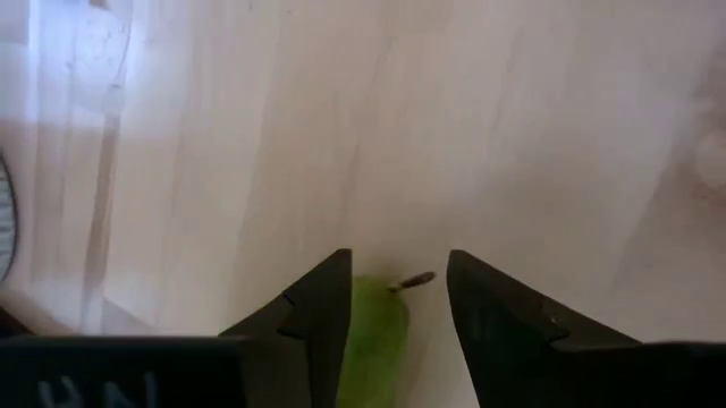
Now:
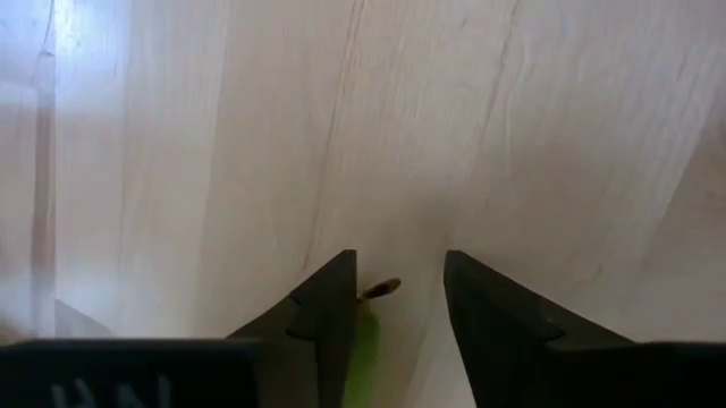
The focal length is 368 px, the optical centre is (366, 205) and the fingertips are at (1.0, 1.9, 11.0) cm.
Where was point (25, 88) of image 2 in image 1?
[95, 114]
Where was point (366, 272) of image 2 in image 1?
[388, 266]
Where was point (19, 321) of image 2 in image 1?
[69, 318]
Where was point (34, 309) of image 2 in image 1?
[83, 308]
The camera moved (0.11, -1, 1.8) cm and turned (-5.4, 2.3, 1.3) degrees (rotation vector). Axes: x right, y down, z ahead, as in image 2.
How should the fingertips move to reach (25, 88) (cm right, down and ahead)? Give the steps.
Same point in image 1: (95, 114)
Lens distortion: small
With the camera's turn undone = (95, 114) rotated by (5.4, -2.3, -1.3) degrees = (61, 79)
Parallax in x = 61 - 25 = 36 px
Pixels from centre = 61 - 366 = -305 px
Depth = (focal length × move right - pixels from centre × move ahead) / parallax = (368 × 0.11 - (-305) × 1.8) / 36 = (40.48 - (-549)) / 36 = 589.48 / 36 = 16.4 cm
Right of the camera ≈ -15.4 cm
Down from the camera ≈ -5.3 cm
From the fingertips = (right, down, depth) - fingertips = (-15.4, -5.3, 16.4) - (1.0, 1.9, 11.0) = (-16.4, -7.2, 5.4) cm
Between the fingers? no
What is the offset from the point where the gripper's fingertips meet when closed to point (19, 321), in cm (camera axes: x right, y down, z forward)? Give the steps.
Same point in image 1: (69, 318)
Lens distortion: small
With the camera's turn undone = (69, 318) rotated by (5.4, -2.3, -1.3) degrees = (54, 291)
Parallax in x = 54 - 19 = 35 px
Pixels from centre = 54 - 366 = -312 px
Depth = (focal length × move right - pixels from centre × move ahead) / parallax = (368 × 0.11 - (-312) × 1.8) / 35 = (40.48 - (-561.6)) / 35 = 602.08 / 35 = 17.2 cm
Right of the camera ≈ -16.4 cm
Down from the camera ≈ 5.5 cm
From the fingertips = (right, down, depth) - fingertips = (-16.4, 5.5, 17.2) - (1.0, 1.9, 11.0) = (-17.4, 3.6, 6.2) cm
Between the fingers? no
